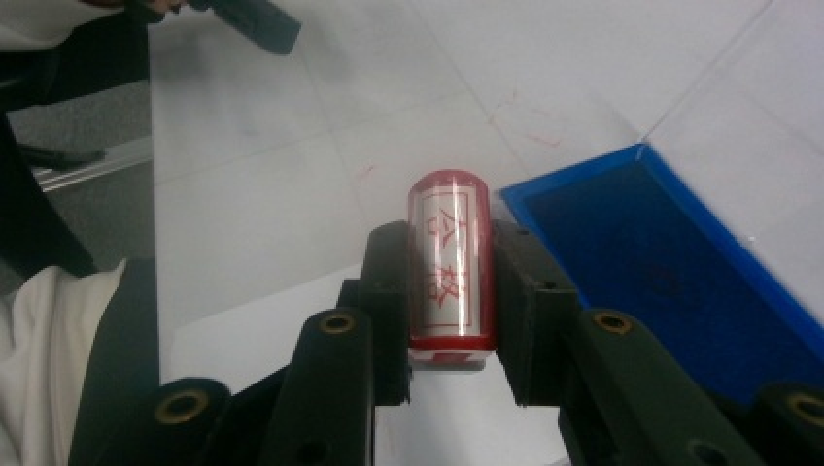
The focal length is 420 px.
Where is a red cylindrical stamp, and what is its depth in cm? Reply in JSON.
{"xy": [449, 237], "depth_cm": 9.6}
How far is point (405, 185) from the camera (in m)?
0.23
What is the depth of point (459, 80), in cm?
27.3
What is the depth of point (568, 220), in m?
0.19
